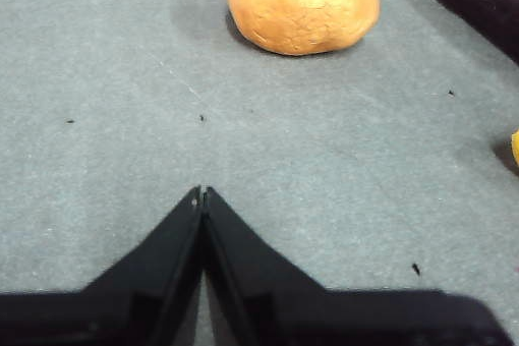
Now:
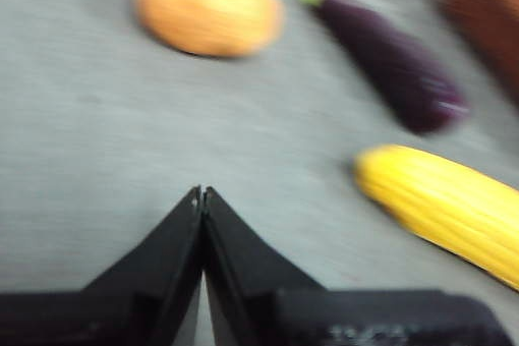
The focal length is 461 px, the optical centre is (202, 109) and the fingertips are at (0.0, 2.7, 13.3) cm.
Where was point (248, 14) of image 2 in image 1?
[346, 3]
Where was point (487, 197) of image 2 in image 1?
out of view
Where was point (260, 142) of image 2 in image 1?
[383, 135]
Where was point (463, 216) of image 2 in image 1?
out of view
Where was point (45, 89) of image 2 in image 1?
[159, 115]
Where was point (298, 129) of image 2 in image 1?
[425, 114]
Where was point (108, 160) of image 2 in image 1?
[228, 174]
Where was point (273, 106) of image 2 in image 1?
[391, 94]
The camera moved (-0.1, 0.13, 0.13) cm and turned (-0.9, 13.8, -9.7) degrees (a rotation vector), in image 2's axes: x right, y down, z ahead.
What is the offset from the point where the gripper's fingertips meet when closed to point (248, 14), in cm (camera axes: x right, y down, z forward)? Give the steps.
In image 1: (346, 3)
Lens distortion: small
Corrected for the turn = (346, 3) rotated by (0.9, -13.8, 9.7) degrees = (247, 16)
Parallax in y = 16 - 14 = 2 px, too small to triangulate
Depth ≈ 27.7 cm
Right of the camera = (x - centre x) * depth / focal length = (248 - 202) * 27.7 / 461 = 2.8 cm
Down from the camera = (y - centre y) * depth / focal length = (14 - 109) * 27.7 / 461 = -5.7 cm
From the fingertips = (right, down, depth) - fingertips = (2.8, -5.7, 27.7) - (0.0, 2.7, 13.3) = (2.8, -8.4, 14.4) cm
Would closing now pinch that exact spot? no
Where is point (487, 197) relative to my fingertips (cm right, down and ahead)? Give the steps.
In image 1: out of view, so can't triangulate
Depth ≈ 23.0 cm
Right of the camera = (x - centre x) * depth / focal length = (487 - 202) * 23.0 / 461 = 14.2 cm
Down from the camera = (y - centre y) * depth / focal length = (197 - 109) * 23.0 / 461 = 4.4 cm
From the fingertips = (right, down, depth) - fingertips = (14.2, 4.4, 23.0) - (0.0, 2.7, 13.3) = (14.2, 1.7, 9.7) cm
Would closing now pinch that exact spot? no
